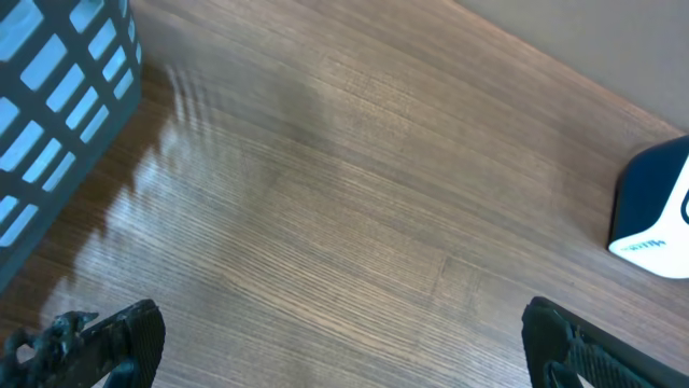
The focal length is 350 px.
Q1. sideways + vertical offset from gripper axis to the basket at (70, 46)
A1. 137 mm to the left, 63 mm up

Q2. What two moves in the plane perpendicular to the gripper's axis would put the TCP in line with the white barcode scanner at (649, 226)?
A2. 274 mm to the right, 90 mm down

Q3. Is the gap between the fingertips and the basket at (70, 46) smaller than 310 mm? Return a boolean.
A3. True

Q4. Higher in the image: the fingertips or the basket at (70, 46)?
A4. The basket at (70, 46)

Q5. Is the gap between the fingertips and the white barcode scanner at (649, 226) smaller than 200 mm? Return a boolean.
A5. False

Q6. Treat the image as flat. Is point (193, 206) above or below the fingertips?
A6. Above

